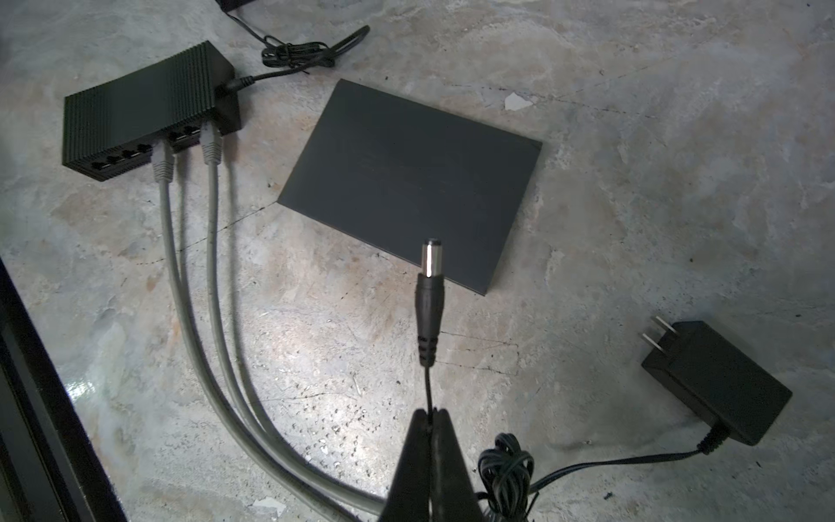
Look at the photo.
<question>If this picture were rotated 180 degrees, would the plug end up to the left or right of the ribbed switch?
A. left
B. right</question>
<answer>A</answer>
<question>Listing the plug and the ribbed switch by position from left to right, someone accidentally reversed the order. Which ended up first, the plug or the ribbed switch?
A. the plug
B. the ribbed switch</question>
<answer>A</answer>
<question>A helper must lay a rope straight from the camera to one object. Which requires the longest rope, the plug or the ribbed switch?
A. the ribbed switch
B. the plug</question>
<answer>A</answer>
